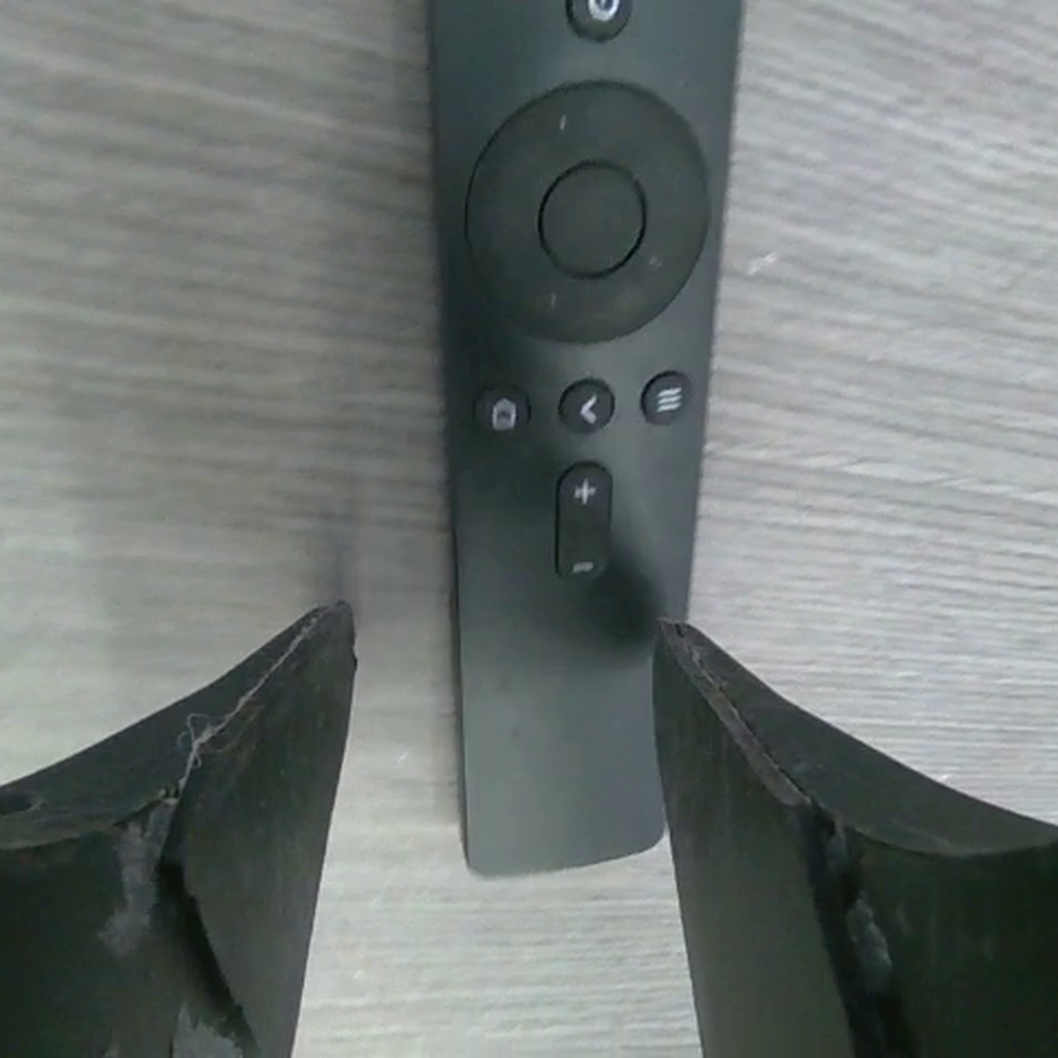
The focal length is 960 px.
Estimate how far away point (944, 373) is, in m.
0.161
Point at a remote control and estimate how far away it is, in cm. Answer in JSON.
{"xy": [580, 89], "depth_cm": 11.4}
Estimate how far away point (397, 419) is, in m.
0.141
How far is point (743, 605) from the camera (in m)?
0.174
